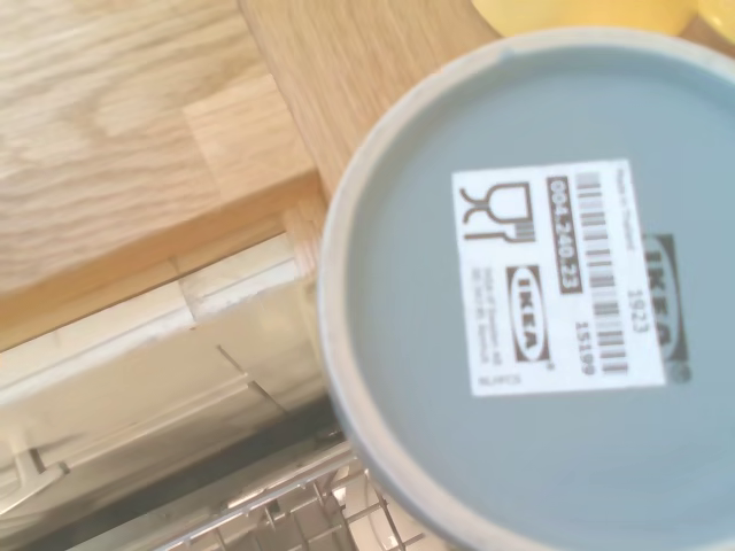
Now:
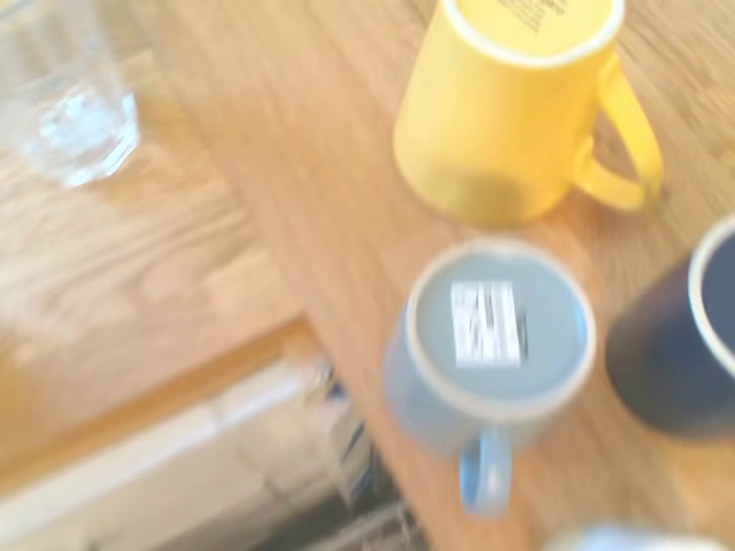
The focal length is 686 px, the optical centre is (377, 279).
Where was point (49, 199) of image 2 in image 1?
out of view
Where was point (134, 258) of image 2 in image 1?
[87, 75]
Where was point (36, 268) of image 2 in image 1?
out of view
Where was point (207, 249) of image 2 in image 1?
[188, 70]
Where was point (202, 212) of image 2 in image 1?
[184, 18]
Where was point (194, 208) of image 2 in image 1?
[173, 11]
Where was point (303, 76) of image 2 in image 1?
out of view
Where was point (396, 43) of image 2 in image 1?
out of view
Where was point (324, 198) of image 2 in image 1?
[355, 10]
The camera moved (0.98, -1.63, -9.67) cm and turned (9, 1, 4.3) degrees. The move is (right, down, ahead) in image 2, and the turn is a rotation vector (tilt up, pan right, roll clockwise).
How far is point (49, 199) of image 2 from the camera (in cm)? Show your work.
Match in image 1: out of view, so can't triangulate
Estimated depth ≈ 37.7 cm
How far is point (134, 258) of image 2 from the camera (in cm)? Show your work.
Match in image 1: (87, 75)
Lens distortion: small
With the camera's turn undone = (87, 75) rotated by (-9, -1, -4.3) degrees = (72, 209)
Parallax in x = 72 − 134 = -62 px
Pixels from centre = 72 − 377 = -305 px
Depth = (focal length × move right − pixels from centre × move ahead) ÷ parallax = (686 × 0.98 − (-305) × (-9.67)) ÷ (-62) = (672.28 − 2949.35) ÷ (-62) = -2277.07 ÷ (-62) = 36.7 cm
